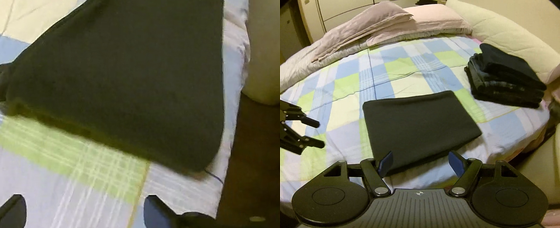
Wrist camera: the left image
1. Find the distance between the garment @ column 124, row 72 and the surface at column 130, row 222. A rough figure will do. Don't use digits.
one hundred forty-nine millimetres
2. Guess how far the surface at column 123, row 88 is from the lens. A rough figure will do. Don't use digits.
two hundred eighty-eight millimetres
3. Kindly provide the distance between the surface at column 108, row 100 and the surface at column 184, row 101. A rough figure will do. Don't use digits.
eighty millimetres
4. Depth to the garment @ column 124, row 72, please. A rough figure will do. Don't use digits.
two hundred ninety-nine millimetres
